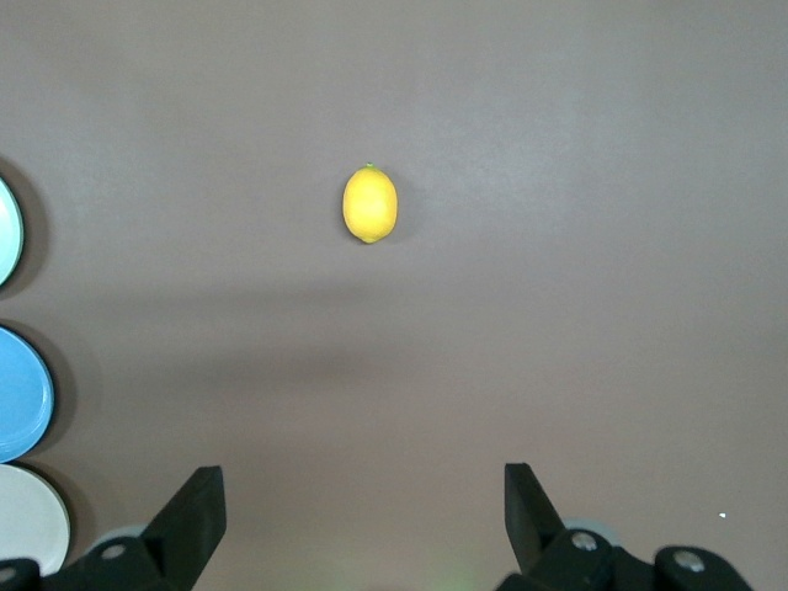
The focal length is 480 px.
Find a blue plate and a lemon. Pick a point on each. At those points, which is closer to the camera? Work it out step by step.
Blue plate: at (26, 382), depth ≈ 62.6 cm
Lemon: at (371, 193), depth ≈ 54.3 cm
Comparison: 54.3 < 62.6
Answer: lemon
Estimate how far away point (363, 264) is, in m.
0.61
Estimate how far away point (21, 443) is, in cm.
63.0
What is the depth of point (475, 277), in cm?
60.8
